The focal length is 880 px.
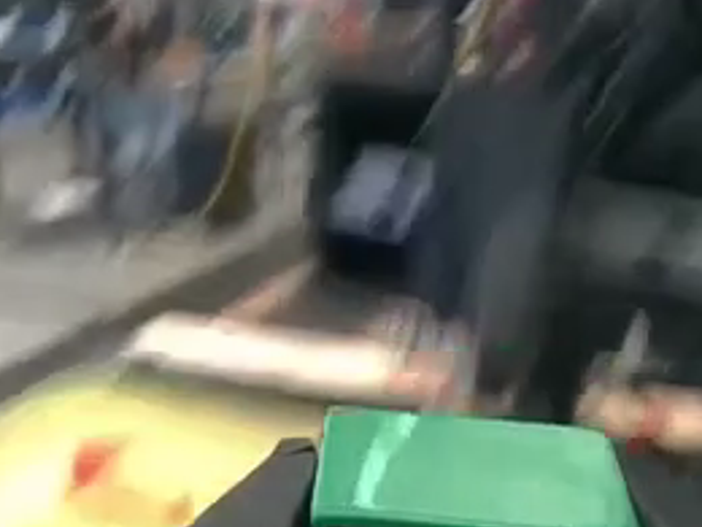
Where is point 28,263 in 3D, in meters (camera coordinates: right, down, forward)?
(-1.535, 0.006, 4.212)

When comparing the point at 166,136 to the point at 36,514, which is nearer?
the point at 36,514

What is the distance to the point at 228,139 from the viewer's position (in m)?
4.686

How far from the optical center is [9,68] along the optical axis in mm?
4325

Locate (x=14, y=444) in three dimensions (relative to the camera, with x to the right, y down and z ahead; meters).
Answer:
(-0.200, 0.108, 0.517)

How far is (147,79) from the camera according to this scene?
15.781ft

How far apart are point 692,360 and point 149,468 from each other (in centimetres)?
41.4

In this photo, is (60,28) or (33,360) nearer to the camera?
(33,360)

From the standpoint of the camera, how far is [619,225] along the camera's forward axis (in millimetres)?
187

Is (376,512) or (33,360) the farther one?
(33,360)

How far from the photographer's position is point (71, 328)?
3344 millimetres

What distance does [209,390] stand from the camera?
69.3 centimetres

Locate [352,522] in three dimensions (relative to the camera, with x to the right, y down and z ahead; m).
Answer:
(0.000, 0.027, 0.089)

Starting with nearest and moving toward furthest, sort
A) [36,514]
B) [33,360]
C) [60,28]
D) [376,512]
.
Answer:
[376,512] < [36,514] < [33,360] < [60,28]

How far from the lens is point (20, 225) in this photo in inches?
186.58

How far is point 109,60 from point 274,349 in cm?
406.1

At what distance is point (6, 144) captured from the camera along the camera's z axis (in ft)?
15.512

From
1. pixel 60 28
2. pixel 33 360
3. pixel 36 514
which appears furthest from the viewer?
pixel 60 28

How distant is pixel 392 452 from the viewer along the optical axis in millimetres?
99

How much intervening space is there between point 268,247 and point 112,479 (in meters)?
3.965

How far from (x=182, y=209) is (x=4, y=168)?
3.300 ft

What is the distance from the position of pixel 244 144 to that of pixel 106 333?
1848 millimetres

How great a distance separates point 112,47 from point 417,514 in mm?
4693
